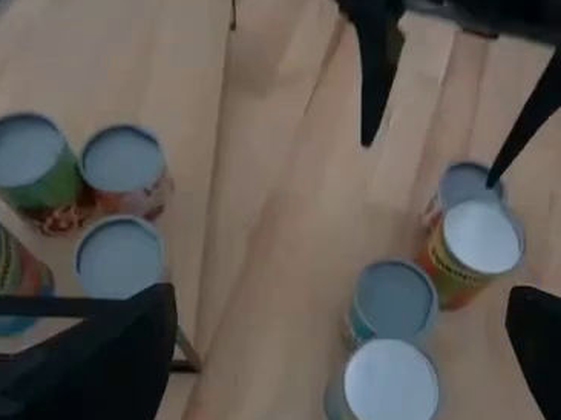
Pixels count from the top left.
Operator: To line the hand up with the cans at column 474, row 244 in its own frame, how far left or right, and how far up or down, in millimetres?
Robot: 120 millimetres right / 91 millimetres down
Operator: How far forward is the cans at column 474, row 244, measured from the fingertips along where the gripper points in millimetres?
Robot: around 263 millimetres
